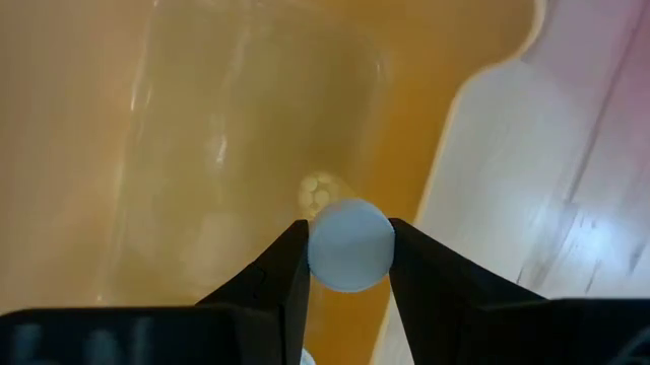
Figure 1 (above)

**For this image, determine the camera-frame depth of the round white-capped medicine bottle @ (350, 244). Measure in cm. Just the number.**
9.7

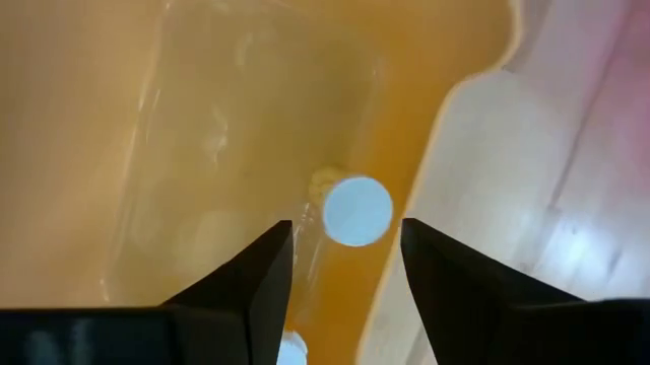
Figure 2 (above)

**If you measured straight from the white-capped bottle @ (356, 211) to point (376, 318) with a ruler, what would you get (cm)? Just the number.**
11.2

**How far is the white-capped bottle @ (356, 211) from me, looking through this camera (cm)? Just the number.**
12.1

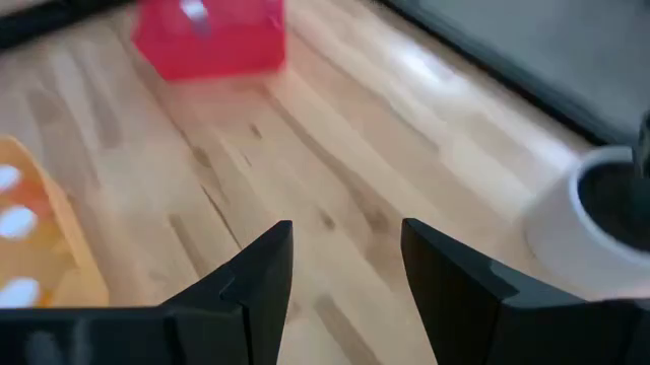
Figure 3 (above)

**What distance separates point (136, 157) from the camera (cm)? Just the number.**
37.8

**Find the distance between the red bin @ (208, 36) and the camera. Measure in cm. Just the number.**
38.1

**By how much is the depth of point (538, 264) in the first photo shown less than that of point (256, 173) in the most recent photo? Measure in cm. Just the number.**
15.0

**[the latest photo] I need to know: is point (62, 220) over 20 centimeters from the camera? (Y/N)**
Y

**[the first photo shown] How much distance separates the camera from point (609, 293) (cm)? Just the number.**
22.3

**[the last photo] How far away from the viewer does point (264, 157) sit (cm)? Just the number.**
36.7

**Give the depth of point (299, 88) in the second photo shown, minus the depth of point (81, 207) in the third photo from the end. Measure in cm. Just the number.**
3.4

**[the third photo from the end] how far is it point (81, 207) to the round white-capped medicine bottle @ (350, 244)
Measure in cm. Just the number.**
11.5

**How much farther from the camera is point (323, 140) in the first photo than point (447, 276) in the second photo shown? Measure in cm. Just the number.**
8.4

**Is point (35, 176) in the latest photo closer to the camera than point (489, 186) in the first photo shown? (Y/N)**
N

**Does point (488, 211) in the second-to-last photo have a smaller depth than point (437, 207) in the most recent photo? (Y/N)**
Y

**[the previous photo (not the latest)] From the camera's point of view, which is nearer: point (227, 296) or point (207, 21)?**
point (227, 296)

